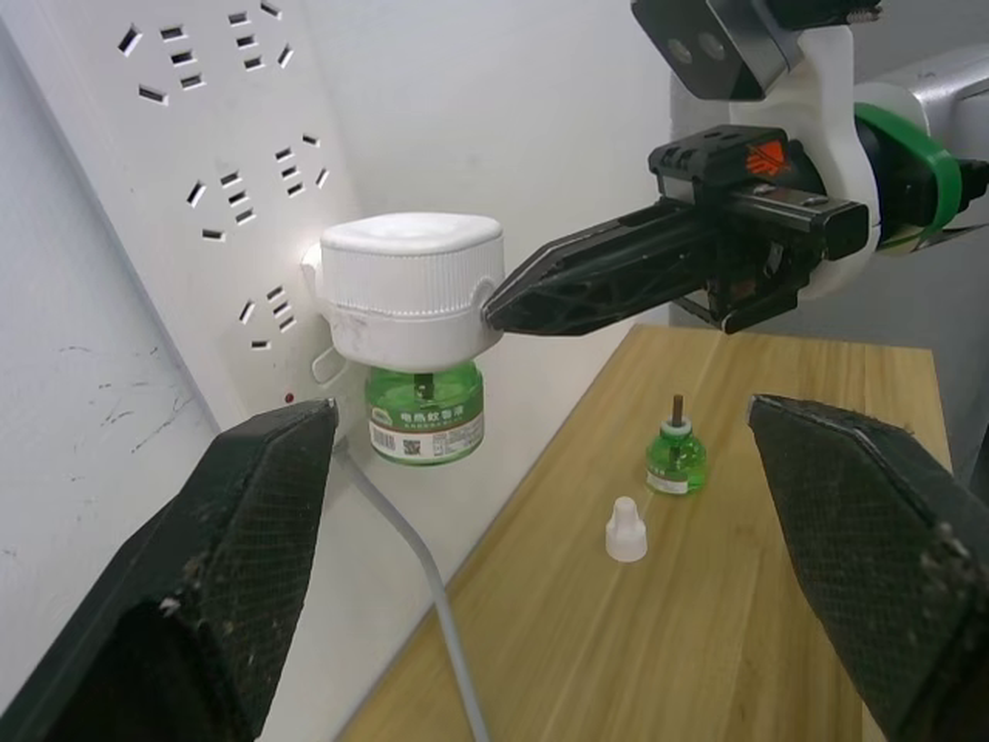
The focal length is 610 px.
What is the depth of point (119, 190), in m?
0.165
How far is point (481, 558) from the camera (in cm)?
42.2
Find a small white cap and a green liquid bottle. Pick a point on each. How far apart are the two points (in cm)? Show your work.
Small white cap: at (623, 527), depth ≈ 39.9 cm
Green liquid bottle: at (422, 413), depth ≈ 20.7 cm
Gap in the image plane ≈ 14.2 cm
Depth gap = 39.9 − 20.7 = 19.2 cm
Distance = √(gap in the image plane² + depth gap²) = √(14.2² + 19.2²) = 23.9 cm
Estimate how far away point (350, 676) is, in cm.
31.7
